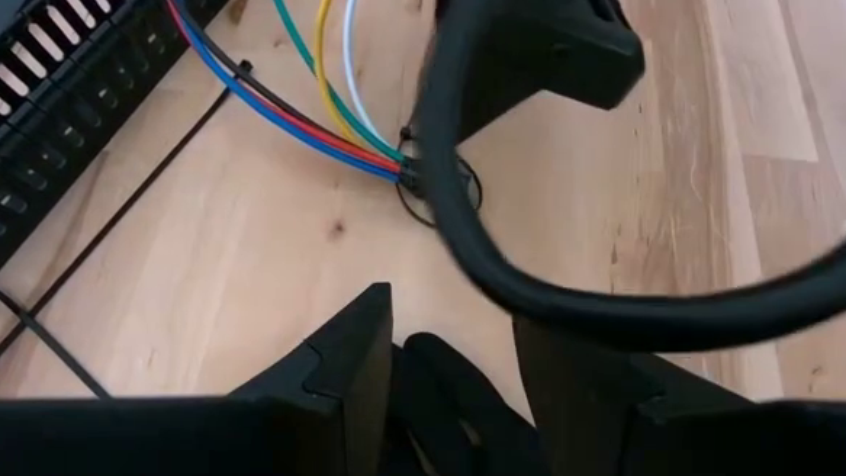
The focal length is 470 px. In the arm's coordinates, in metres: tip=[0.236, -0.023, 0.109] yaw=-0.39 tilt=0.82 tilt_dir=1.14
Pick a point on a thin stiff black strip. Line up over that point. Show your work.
Thin stiff black strip: at (55, 288)
Going straight down, the gripper lands at: (433, 379)
Error right in the picture ≈ -0.181 m
Error up in the picture ≈ 0.045 m
Picture right, in the arm's axes = (cos(yaw), sin(yaw)) = (cos(-0.39), sin(-0.39)) = (0.925, -0.380)
Picture up, in the arm's axes = (-sin(yaw), cos(yaw)) = (0.380, 0.925)
Move = error right × picture right + error up × picture up = -0.181 × (0.925, -0.380) + 0.045 × (0.380, 0.925) = (-0.150, 0.110) m
Goal = tip + move = (0.236, -0.023) + (-0.150, 0.110) = (0.086, 0.087) m
Distance to move = √((-0.150)² + 0.110²) = 0.186 m
Lined up before moving (within 0.02 m)? 0.186 ≥ 0.02, so no
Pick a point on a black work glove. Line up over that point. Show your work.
Black work glove: at (452, 417)
Going straight down, the gripper lands at: (433, 379)
Error right in the picture ≈ 0.007 m
Error up in the picture ≈ -0.014 m
Picture right, in the arm's axes = (cos(yaw), sin(yaw)) = (cos(-0.39), sin(-0.39)) = (0.925, -0.380)
Picture up, in the arm's axes = (-sin(yaw), cos(yaw)) = (0.380, 0.925)
Move = error right × picture right + error up × picture up = 0.007 × (0.925, -0.380) + (-0.014) × (0.380, 0.925) = (0.001, -0.016) m
Goal = tip + move = (0.236, -0.023) + (0.001, -0.016) = (0.237, -0.039) m
Distance to move = √(0.001² + (-0.016)²) = 0.016 m
Lined up before moving (within 0.02 m)? 0.016 < 0.02, so yes
